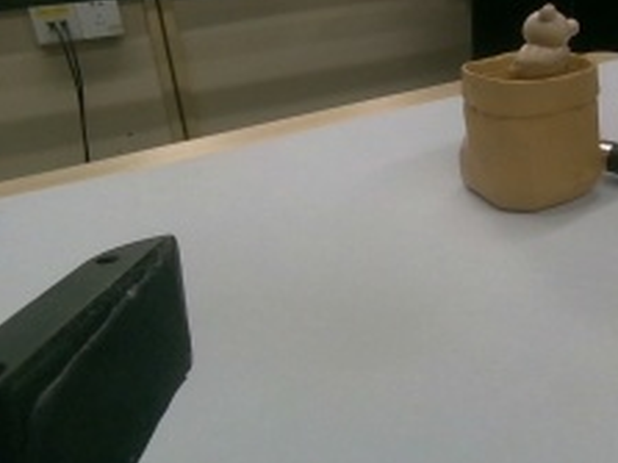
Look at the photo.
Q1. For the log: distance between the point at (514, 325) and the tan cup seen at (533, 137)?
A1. Close to 0.113 metres.

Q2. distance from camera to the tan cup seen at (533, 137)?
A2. I'd say 0.303 metres.

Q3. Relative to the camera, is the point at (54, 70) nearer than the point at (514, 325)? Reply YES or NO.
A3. NO

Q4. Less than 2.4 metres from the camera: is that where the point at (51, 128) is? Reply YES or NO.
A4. YES

